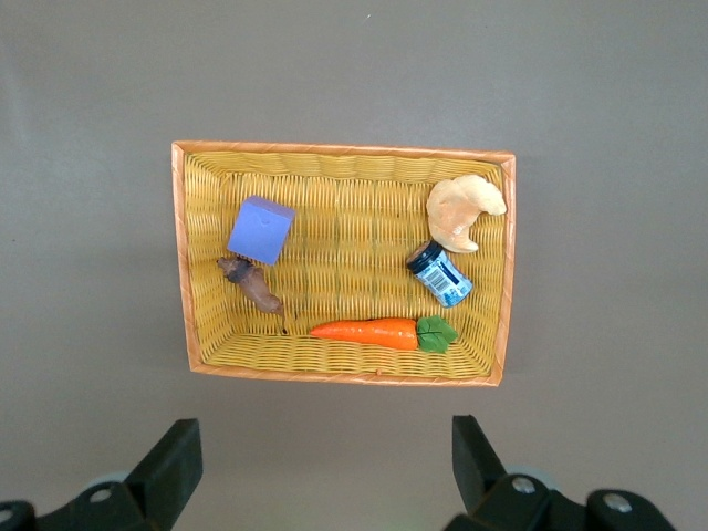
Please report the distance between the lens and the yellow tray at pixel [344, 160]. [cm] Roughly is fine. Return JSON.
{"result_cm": 50}

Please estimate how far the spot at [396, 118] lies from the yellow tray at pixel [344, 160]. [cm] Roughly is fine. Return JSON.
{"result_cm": 10}

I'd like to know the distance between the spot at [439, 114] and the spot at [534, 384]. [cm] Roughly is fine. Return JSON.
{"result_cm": 39}

